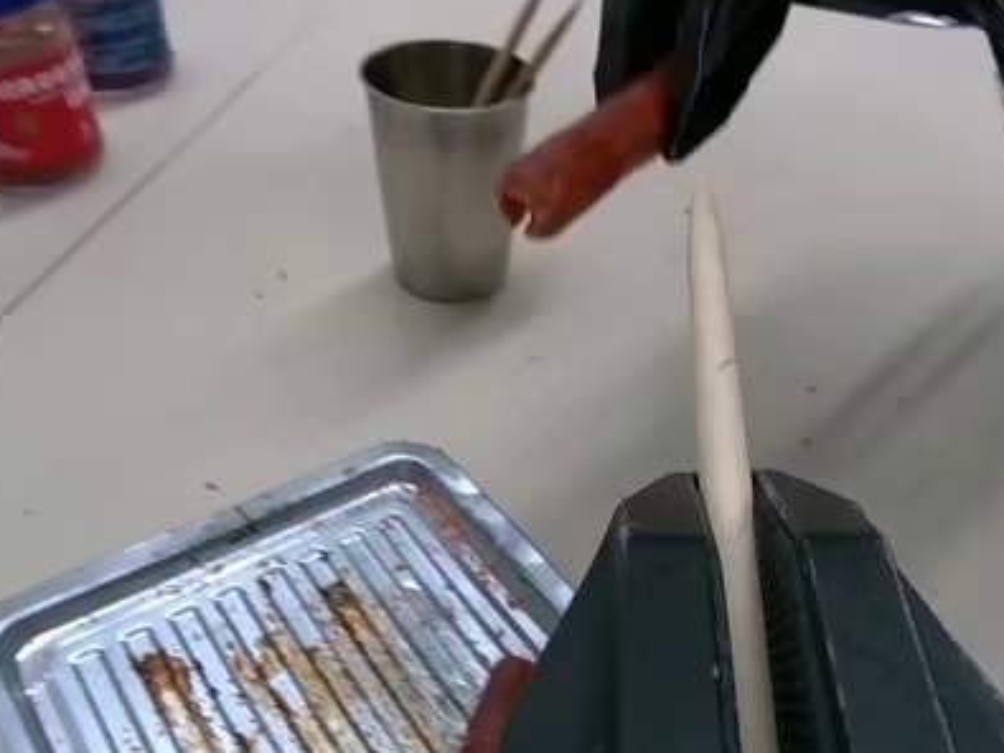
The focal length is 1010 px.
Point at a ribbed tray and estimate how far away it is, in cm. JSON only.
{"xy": [227, 711], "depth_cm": 24.4}
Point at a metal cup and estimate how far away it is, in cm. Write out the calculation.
Position in the image: (446, 146)
Edge pixels: (436, 40), (478, 299)
Size in pixels = √((478 - 436)² + (299 - 40)²) = 262 px
Real size ≈ 10.0 cm
Distance from the camera = focal length · real size / size in pixels = 1010 · 10.0 / 262 = 38.5 cm
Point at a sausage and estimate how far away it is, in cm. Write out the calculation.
Position in the image: (578, 164)
Edge pixels: (575, 123), (616, 185)
Size in pixels = √((616 - 575)² + (185 - 123)²) = 74 px
Real size ≈ 1.5 cm
Distance from the camera = focal length · real size / size in pixels = 1010 · 1.5 / 74 = 20.5 cm
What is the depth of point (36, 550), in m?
0.276
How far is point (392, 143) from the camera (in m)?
0.358
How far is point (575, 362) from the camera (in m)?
0.380
